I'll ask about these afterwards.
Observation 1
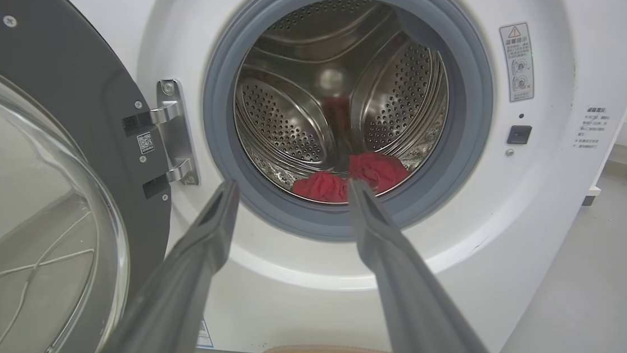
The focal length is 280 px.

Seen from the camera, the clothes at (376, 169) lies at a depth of 23.6 inches.
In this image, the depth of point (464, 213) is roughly 15.5 inches.
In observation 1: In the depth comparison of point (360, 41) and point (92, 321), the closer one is point (92, 321).
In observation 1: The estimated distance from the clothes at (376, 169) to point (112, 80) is 18.9 inches.
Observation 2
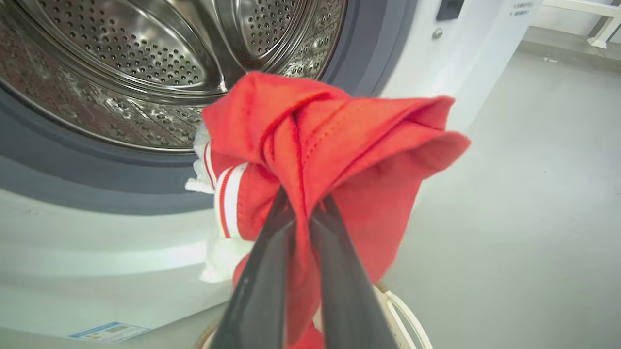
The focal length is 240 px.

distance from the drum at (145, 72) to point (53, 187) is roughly 15.9 inches
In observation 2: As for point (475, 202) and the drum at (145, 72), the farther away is point (475, 202).
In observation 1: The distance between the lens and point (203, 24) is 11.6 inches.
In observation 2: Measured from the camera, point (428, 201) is 25.0 inches away.
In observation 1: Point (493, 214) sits 15.2 inches from the camera.
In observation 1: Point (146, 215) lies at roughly 12.2 inches from the camera.
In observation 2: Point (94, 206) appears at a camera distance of 8.4 inches.
